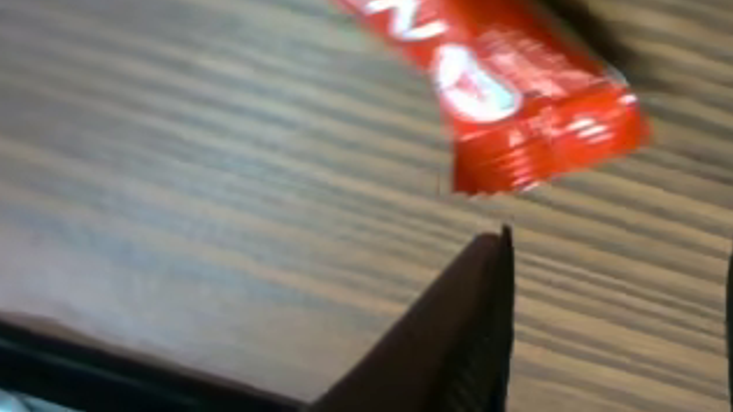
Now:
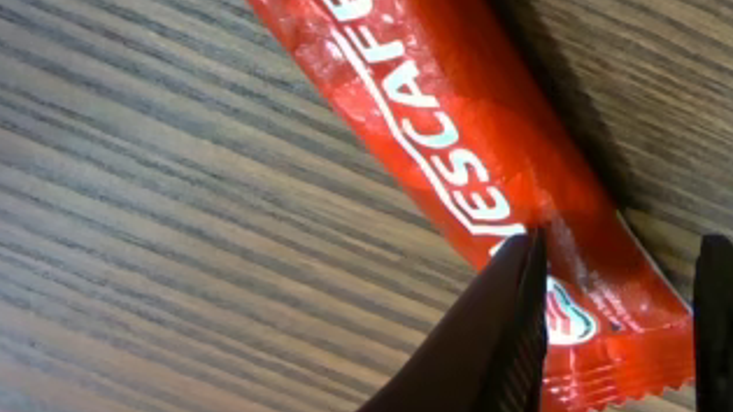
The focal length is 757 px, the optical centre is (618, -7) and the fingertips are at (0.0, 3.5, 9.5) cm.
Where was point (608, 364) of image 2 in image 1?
[539, 138]
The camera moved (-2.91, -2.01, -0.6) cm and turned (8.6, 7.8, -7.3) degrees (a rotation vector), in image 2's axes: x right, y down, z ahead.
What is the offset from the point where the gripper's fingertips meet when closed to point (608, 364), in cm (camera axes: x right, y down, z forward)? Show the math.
Same point in image 1: (539, 138)
Lens distortion: small
With the camera's turn undone = (539, 138) rotated by (-8.6, -7.8, 7.3) degrees = (400, 247)
Disparity in x = 400 - 608 = -208 px
Pixels from centre = 400 - 618 = -218 px
Depth = (focal length * move right - pixels from centre * move ahead) / disparity = (757 * (-2.91) - (-218) * (-0.6)) / (-208) = (-2202.87 - 130.8) / (-208) = -2333.67 / (-208) = 11.2 cm
Right of the camera = (x - centre x) * depth / focal length = (608 - 618) * 11.2 / 757 = -0.1 cm
Down from the camera = (y - centre y) * depth / focal length = (364 - (-7)) * 11.2 / 757 = 5.5 cm
Offset = (right, down, depth) - fingertips = (-0.1, 5.5, 11.2) - (0.0, 3.5, 9.5) = (-0.1, 2.0, 1.7) cm
Between the fingers? no
